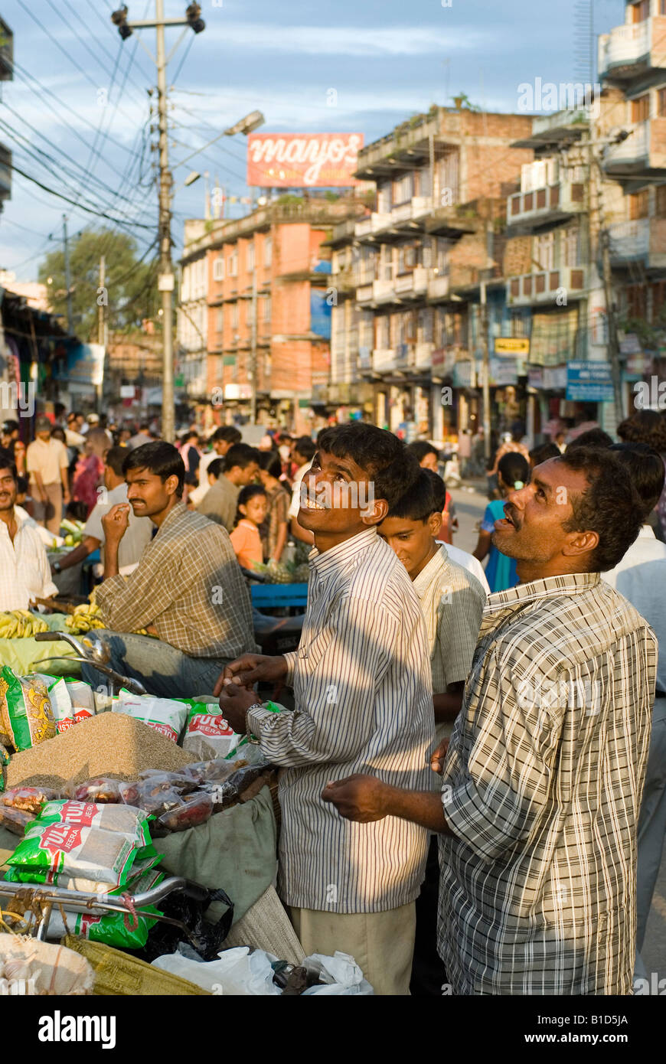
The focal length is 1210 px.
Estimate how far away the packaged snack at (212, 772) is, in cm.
410.9
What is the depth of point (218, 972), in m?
3.184
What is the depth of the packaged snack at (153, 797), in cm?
373.6
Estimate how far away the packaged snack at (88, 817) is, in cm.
337.1
